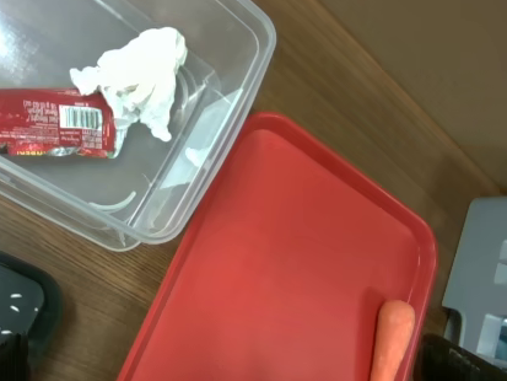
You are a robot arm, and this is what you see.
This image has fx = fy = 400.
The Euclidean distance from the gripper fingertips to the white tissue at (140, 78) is 254 millimeters.
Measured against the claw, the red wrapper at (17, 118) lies left.
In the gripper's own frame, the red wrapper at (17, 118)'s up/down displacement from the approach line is 10 millimeters up.
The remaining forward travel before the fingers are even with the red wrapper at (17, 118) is 204 millimeters.
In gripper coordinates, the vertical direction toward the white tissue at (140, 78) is up.
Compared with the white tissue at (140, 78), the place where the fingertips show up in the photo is lower.
